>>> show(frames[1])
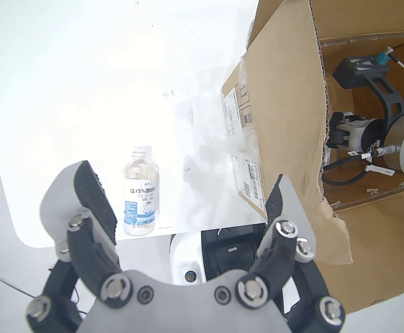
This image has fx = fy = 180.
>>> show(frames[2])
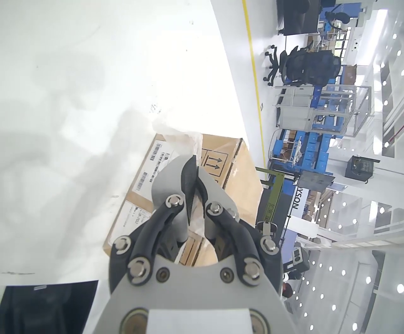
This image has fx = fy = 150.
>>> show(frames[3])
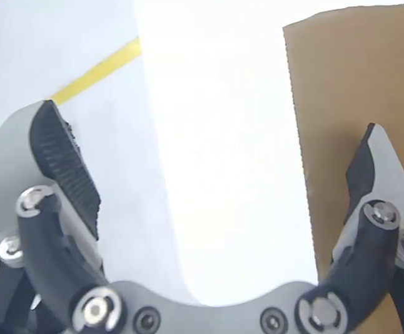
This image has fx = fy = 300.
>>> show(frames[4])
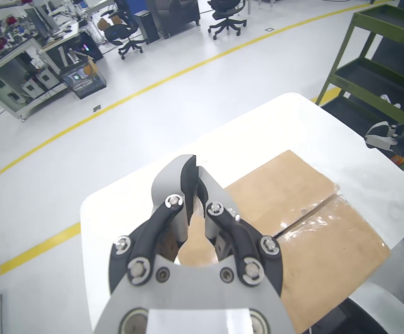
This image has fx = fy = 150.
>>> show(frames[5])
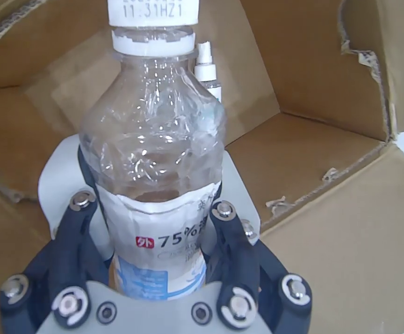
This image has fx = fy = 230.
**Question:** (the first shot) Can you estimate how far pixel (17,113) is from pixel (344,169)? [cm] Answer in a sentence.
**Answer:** The 3D distance between pixel (344,169) and pixel (17,113) comes to 71.3 cm.

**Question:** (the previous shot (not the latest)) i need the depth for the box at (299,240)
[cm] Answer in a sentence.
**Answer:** In camera coordinates, the box at (299,240) has a depth of 24.2 cm.

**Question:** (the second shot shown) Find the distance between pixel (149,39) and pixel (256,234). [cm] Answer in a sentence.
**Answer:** The actual distance between pixel (149,39) and pixel (256,234) is close to 29.1 cm.

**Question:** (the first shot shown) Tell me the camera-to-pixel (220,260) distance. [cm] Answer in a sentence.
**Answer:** The distance from the camera to pixel (220,260) is 82.8 cm.

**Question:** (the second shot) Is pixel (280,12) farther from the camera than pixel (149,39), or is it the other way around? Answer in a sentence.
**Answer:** From the camera's viewpoint, the farther of pixel (280,12) and pixel (149,39) is pixel (280,12).

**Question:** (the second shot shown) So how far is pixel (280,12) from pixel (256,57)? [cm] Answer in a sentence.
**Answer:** In the real scene, pixel (280,12) and pixel (256,57) are separated by 141.9 cm, point to point.

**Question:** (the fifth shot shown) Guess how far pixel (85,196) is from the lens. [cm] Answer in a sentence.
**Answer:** From where the picture was taken, pixel (85,196) is about 8.5 cm away.

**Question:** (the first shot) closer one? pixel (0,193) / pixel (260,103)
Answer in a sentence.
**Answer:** For pixel (0,193) versus pixel (260,103), closer to the camera is pixel (260,103).

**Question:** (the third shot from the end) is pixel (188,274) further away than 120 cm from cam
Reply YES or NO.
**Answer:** NO

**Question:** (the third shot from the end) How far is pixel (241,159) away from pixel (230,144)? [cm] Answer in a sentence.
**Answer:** The 3D distance between pixel (241,159) and pixel (230,144) comes to 2.7 cm.

